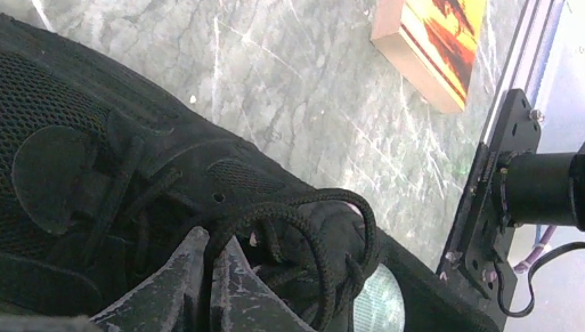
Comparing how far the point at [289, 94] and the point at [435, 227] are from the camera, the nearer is the point at [289, 94].
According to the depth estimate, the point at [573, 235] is 0.599m from the camera.
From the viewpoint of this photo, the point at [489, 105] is 0.479m away.
